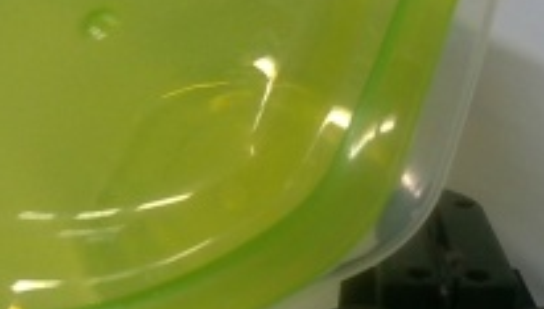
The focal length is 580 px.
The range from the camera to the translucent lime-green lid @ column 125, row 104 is 16 cm.
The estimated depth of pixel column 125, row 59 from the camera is 17 cm.
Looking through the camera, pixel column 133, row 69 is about 17 cm away.
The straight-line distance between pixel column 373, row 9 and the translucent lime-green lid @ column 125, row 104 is 7 cm.
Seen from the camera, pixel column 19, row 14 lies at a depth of 20 cm.
